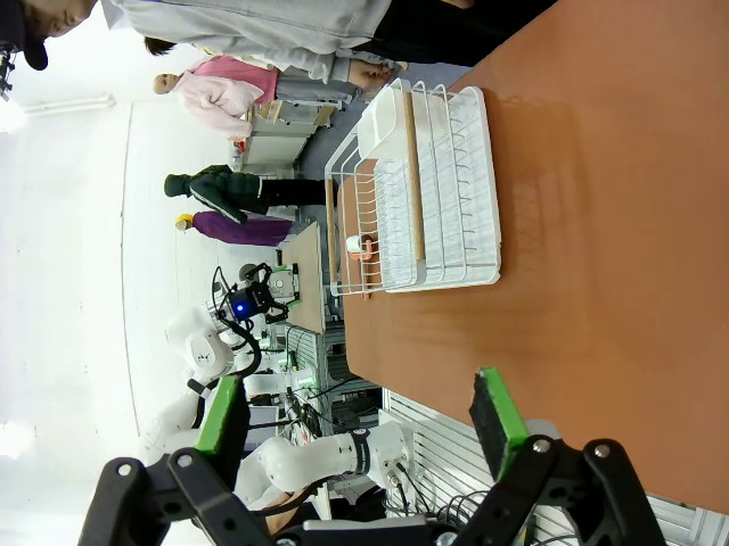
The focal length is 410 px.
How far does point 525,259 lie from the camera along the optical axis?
542mm

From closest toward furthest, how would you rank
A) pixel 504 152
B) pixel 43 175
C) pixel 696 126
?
pixel 696 126 < pixel 504 152 < pixel 43 175

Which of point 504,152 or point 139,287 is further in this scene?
point 139,287

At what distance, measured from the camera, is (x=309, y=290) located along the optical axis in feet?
7.260

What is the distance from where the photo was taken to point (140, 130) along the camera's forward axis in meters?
3.308

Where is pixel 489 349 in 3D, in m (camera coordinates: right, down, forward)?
(0.197, 0.109, 0.629)

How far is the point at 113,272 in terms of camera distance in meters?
3.130

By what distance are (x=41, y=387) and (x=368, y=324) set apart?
3405 mm

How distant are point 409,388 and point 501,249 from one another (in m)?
0.445

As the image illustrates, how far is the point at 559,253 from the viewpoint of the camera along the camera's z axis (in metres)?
0.481

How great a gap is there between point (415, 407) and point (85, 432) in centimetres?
334.9

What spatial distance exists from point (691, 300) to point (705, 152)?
141mm

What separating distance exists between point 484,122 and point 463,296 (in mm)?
294

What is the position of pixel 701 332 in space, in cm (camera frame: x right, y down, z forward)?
(31.6, 4.9, 29.4)

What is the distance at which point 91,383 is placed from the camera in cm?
295.9

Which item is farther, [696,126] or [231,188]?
[231,188]

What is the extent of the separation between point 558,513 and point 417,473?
490 mm

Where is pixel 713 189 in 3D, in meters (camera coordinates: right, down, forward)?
(0.318, -0.084, 0.272)

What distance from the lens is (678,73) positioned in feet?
0.931

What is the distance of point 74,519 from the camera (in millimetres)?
2685

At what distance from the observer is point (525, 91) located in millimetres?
504

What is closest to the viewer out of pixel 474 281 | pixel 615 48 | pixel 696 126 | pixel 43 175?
pixel 696 126

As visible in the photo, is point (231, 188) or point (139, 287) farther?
point (139, 287)
